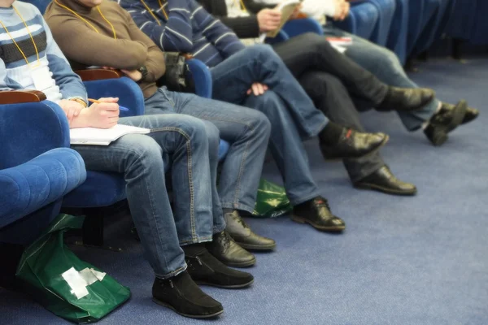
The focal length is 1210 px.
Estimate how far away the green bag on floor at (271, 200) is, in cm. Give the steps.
Edge pixels: (264, 178), (264, 217)
Actual span ≈ 15.9 cm
Span in pixels = 217 - 178 = 39 px
Distance from the camera = focal length · actual span / span in pixels = 1210 · 15.9 / 39 = 493.3 cm
